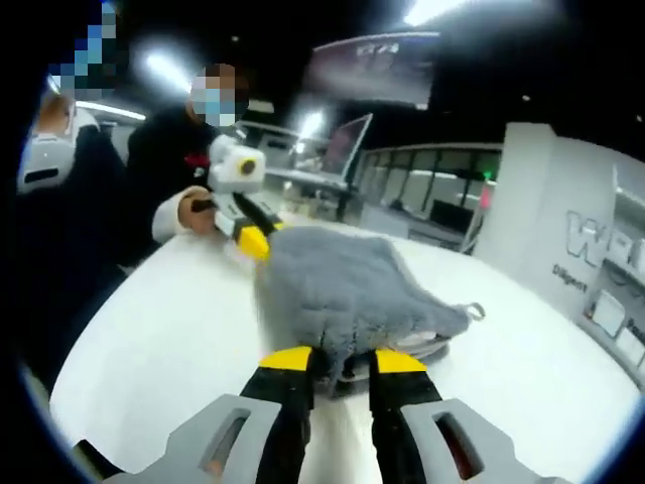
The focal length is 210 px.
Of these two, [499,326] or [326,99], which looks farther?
[326,99]

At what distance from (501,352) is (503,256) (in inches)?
98.64

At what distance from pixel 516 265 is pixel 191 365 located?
2785 millimetres

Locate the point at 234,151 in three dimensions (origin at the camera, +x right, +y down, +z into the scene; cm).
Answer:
(-13.8, -13.6, 24.9)

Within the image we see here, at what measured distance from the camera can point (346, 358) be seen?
10.8cm

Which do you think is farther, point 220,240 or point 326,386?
point 220,240

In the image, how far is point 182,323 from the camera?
14.3 cm

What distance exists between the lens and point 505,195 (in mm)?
1955

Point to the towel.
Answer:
(343,281)

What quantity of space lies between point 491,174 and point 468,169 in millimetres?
537

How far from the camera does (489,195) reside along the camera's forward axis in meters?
2.177

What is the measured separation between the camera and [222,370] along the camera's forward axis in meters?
0.120

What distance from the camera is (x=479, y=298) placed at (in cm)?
41.6

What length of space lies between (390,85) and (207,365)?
780 millimetres

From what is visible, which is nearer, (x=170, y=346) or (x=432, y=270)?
(x=170, y=346)

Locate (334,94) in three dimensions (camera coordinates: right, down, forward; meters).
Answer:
(-0.002, -0.597, 0.661)

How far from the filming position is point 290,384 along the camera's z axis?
0.233 ft

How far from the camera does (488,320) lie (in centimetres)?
31.4
